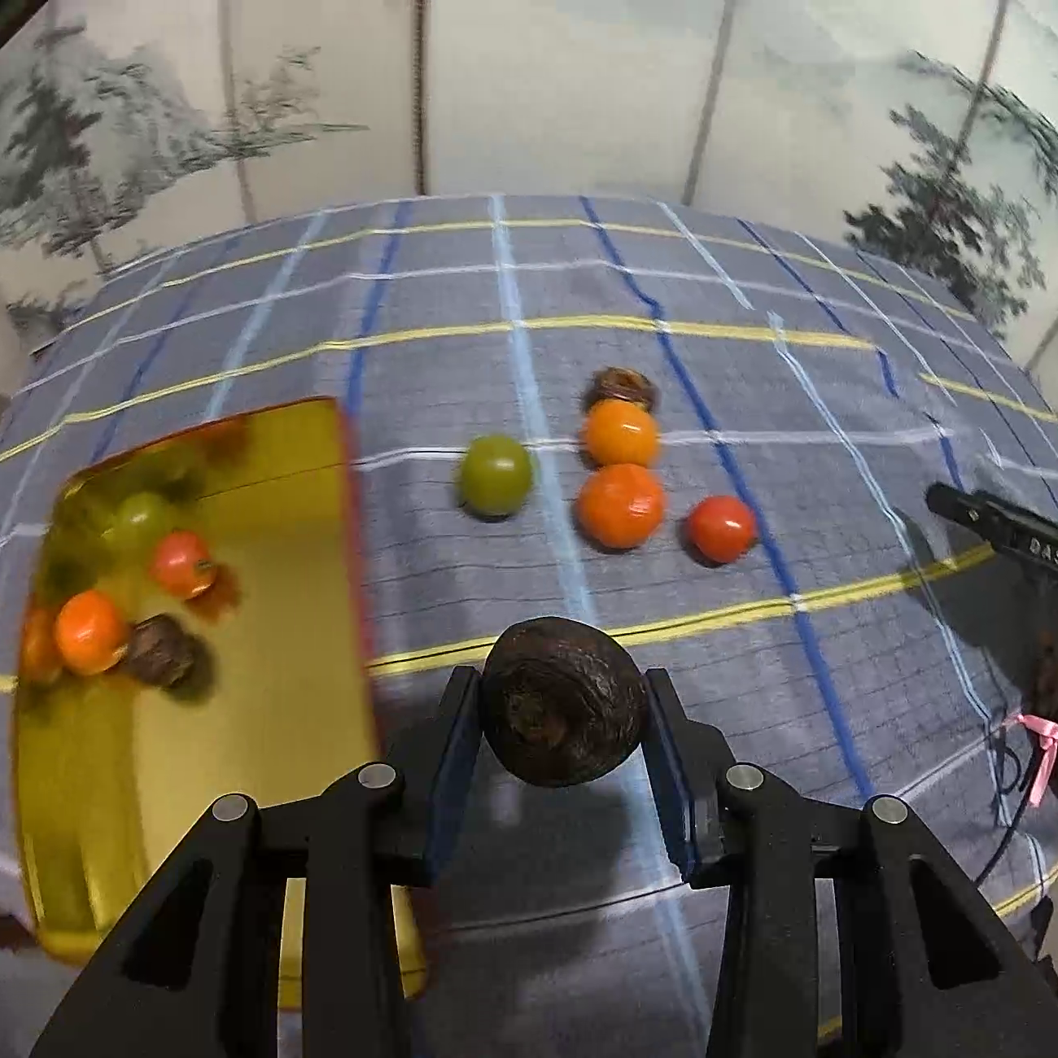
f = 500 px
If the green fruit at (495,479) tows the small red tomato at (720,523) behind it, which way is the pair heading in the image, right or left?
left
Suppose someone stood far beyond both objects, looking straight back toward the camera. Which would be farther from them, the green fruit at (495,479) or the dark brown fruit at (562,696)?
the dark brown fruit
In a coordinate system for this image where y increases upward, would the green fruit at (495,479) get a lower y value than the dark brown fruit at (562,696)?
no
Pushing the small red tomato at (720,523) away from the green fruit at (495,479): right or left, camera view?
right
